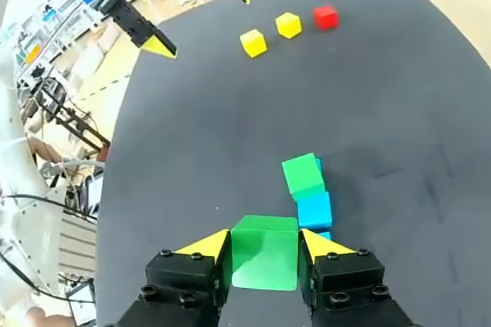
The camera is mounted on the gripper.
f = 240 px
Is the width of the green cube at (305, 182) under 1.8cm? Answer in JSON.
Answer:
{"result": false}
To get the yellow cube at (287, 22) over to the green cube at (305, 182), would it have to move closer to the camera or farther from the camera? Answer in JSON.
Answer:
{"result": "closer"}
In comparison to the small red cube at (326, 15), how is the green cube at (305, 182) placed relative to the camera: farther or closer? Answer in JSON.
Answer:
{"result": "closer"}
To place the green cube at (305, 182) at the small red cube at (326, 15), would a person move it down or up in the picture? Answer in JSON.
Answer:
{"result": "up"}
